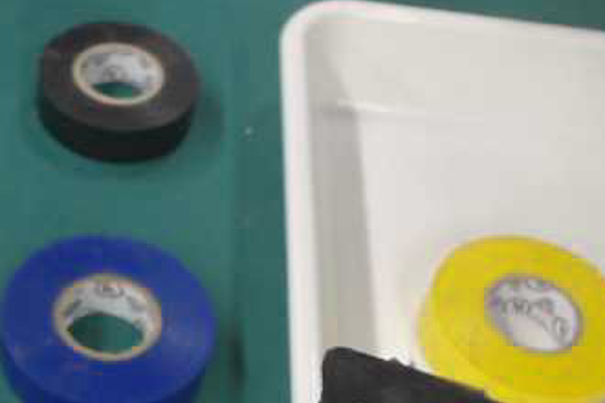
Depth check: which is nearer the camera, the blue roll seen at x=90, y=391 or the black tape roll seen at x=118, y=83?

the blue roll

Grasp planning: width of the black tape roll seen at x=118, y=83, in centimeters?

~6.3 cm

